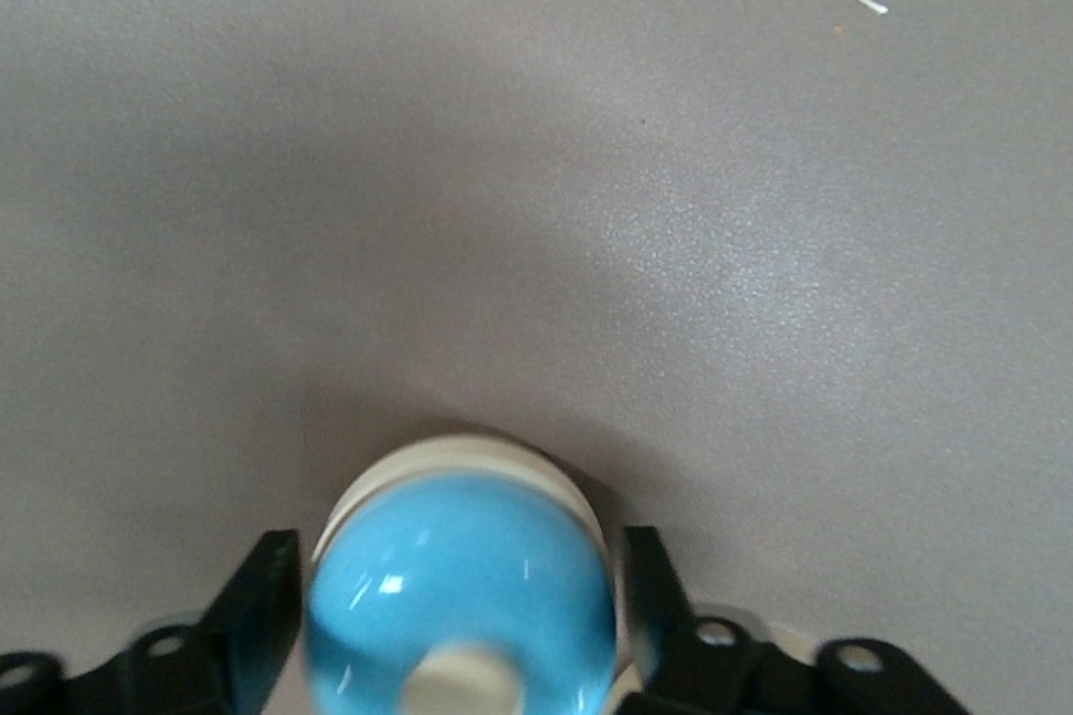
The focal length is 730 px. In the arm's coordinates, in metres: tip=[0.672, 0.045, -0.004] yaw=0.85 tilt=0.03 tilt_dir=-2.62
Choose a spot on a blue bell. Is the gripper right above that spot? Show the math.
Blue bell: pixel (461, 604)
Where the gripper would land: (460, 555)
Error right in the image: about 0.004 m
Error up in the image: about 0.012 m (as if seen from straight overhead; perspective puts the point's pixel below the landing spot)
Image right, in the arm's axes = (cos(yaw), sin(yaw)) = (cos(0.85), sin(0.85)) = (0.660, 0.751)
Image up, in the arm's axes = (-sin(yaw), cos(yaw)) = (-0.751, 0.660)
Move = error right * image right + error up * image up = 0.004 * (0.660, 0.751) + 0.012 * (-0.751, 0.660) = (-0.006, 0.011) m
Target = tip + move = (0.672, 0.045) + (-0.006, 0.011) = (0.666, 0.056) m
Length of the move = sqrt((-0.006)^2 + 0.011^2) = 0.013 m
Lined up (within 0.02 m)? 0.013 < 0.02, so yes
